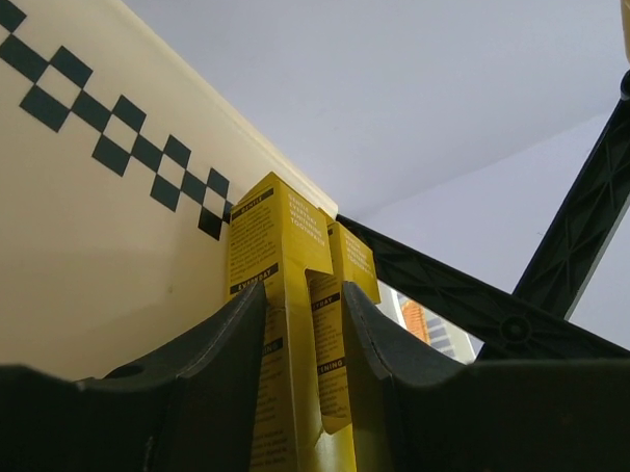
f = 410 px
What's the straight distance from the checkered top board at pixel (x=76, y=213) over to the yellow toothpaste at pixel (x=285, y=296)? Roughly is fine.
Answer:
about 7 cm
Which is at a greater distance from the camera, the checkered top board at pixel (x=76, y=213) or the point at (x=416, y=101)?
Answer:
the point at (x=416, y=101)
Tell me which of the yellow toothpaste at pixel (x=285, y=296) and the point at (x=566, y=190) is more distant from the lens.
Answer:
the point at (x=566, y=190)
Tell me how far into the scene the point at (x=185, y=372) sits, measured from the camera. Roughly is fine.
Answer:
about 7 cm
How far away from the viewer does the point at (x=233, y=40) sit? Roughly is fine.
Answer:
about 38 cm
